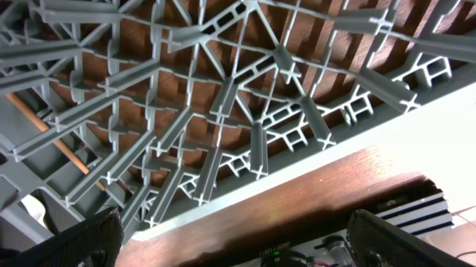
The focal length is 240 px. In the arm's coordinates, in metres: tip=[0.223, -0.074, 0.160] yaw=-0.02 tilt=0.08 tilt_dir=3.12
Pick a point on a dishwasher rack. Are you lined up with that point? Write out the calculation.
Dishwasher rack: pixel (253, 148)
Where the gripper would land: (249, 101)
Offset right in the image ~ 0.006 m
Offset up in the image ~ -0.026 m
Image right, in the arm's axes = (cos(yaw), sin(yaw)) = (cos(-0.02), sin(-0.02)) = (1.000, -0.020)
Image up, in the arm's axes = (-sin(yaw), cos(yaw)) = (0.020, 1.000)
Move = offset right * image right + offset up * image up = 0.006 * (1.000, -0.020) + (-0.026) * (0.020, 1.000) = (0.005, -0.026) m
Goal = tip + move = (0.223, -0.074) + (0.005, -0.026) = (0.228, -0.100) m
Distance to move = sqrt(0.005**2 + (-0.026)**2) = 0.026 m
Lined up (within 0.02 m)? 0.026 >= 0.02, so no
